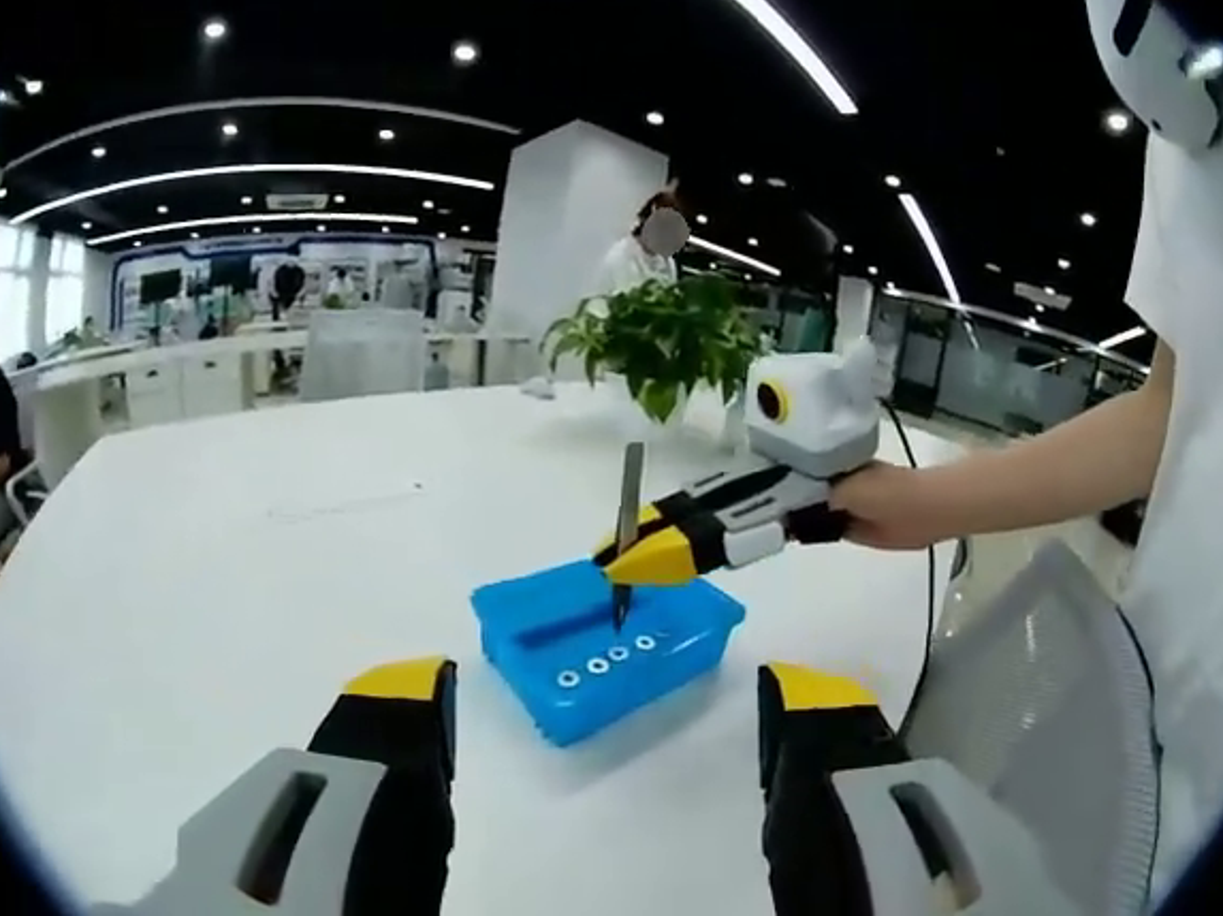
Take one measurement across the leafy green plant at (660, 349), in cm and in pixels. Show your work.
True span ≈ 31.7 cm
Edge pixels: (586, 370), (749, 326)
Span in pixels = √((749 - 586)² + (370 - 326)²) = 169 px
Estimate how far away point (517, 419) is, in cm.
93.1
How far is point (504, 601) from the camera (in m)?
0.306
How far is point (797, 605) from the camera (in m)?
0.401
